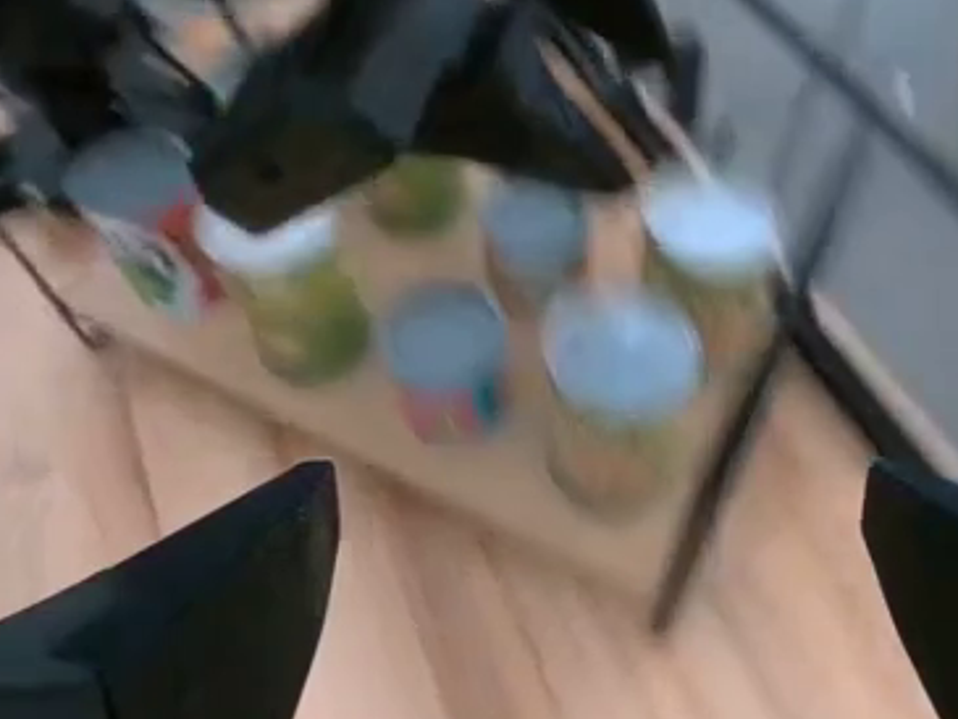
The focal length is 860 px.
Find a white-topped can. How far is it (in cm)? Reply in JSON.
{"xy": [712, 226], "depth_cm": 41.0}
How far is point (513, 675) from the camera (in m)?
0.431
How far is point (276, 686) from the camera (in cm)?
8.7
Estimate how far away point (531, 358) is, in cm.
48.7
